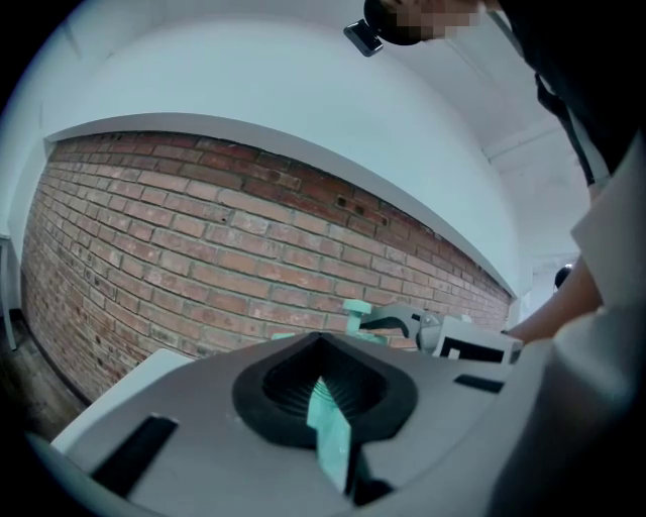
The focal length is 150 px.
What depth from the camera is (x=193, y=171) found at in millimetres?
366

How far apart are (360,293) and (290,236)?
0.306 m

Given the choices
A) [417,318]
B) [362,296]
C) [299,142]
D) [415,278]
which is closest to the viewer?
[417,318]

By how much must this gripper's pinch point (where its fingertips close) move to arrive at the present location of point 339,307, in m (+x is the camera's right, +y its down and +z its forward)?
(0.050, 0.107, 0.379)

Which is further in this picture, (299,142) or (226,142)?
(226,142)

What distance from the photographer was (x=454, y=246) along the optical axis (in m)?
0.739

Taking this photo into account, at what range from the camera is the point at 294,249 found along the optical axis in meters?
0.457

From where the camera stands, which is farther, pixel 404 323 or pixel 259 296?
pixel 259 296

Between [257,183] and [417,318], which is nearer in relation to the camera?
[417,318]

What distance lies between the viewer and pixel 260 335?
40.6cm

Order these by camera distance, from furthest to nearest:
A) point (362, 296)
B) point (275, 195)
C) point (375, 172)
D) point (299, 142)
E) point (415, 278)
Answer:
point (415, 278) > point (362, 296) > point (275, 195) > point (375, 172) > point (299, 142)

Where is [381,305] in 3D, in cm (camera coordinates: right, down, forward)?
(22.3, 17.5, 54.3)

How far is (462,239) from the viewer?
0.577 metres

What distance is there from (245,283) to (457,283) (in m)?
1.091

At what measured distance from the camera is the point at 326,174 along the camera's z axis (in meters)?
0.505

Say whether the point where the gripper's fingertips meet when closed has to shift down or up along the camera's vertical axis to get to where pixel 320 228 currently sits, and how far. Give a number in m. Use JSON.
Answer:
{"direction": "up", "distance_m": 0.152}

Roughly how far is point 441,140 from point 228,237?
112.5 centimetres

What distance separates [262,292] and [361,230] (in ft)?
1.277

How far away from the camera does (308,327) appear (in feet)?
1.477

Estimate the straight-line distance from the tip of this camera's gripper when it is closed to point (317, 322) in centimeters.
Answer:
38.3

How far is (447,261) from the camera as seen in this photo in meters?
0.705

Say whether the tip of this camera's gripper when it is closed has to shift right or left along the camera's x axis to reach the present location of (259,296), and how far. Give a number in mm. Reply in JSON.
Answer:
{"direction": "left", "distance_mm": 187}

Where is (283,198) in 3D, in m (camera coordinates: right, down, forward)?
(-0.123, -0.192, 0.455)

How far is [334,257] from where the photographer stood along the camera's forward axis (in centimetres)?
49.6

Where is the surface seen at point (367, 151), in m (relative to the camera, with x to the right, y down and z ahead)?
(0.138, -0.324, 0.395)

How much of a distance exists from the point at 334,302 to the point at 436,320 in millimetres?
380

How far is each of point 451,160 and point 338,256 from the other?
851mm
